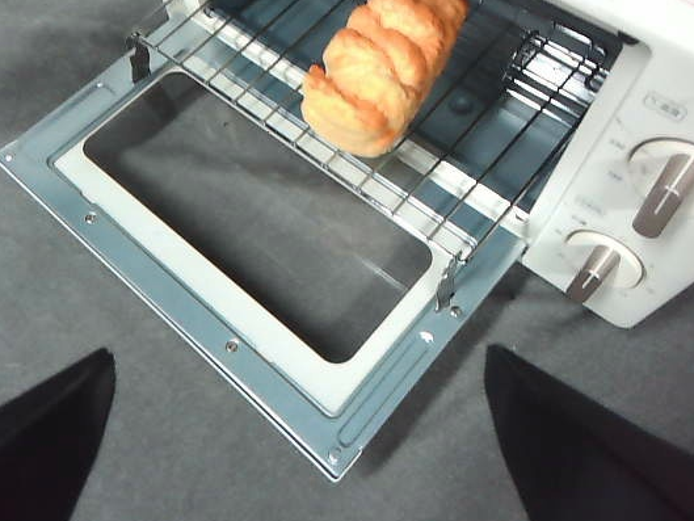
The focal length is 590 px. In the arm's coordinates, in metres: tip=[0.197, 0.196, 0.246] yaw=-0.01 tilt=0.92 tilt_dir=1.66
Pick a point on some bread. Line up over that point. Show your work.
Bread: at (386, 58)
Going straight down, the gripper lands at: (350, 500)
Gap right in the picture ~ 0.032 m
Gap up in the picture ~ 0.195 m
Picture right, in the arm's axes = (cos(yaw), sin(yaw)) = (cos(-0.01), sin(-0.01)) = (1.000, -0.010)
Picture up, in the arm's axes = (-sin(yaw), cos(yaw)) = (0.010, 1.000)
Move = gap right * picture right + gap up * picture up = 0.032 * (1.000, -0.010) + 0.195 * (0.010, 1.000) = (0.034, 0.195) m
New position = tip + move = (0.197, 0.196) + (0.034, 0.195) = (0.231, 0.391) m
Length of the move = sqrt(0.034**2 + 0.195**2) = 0.198 m
Lined up to begin with (within 0.02 m)? 0.198 >= 0.02, so no
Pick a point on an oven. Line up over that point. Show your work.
Oven: at (319, 270)
Going straight down, the gripper lands at: (350, 500)
Gap right in the picture ~ -0.013 m
Gap up in the picture ~ 0.134 m
Picture right, in the arm's axes = (cos(yaw), sin(yaw)) = (cos(-0.01), sin(-0.01)) = (1.000, -0.010)
Picture up, in the arm's axes = (-sin(yaw), cos(yaw)) = (0.010, 1.000)
Move = gap right * picture right + gap up * picture up = -0.013 * (1.000, -0.010) + 0.134 * (0.010, 1.000) = (-0.012, 0.134) m
New position = tip + move = (0.197, 0.196) + (-0.012, 0.134) = (0.185, 0.330) m
Length of the move = sqrt((-0.012)**2 + 0.134**2) = 0.135 m
Lined up to begin with (within 0.02 m)? 0.135 >= 0.02, so no
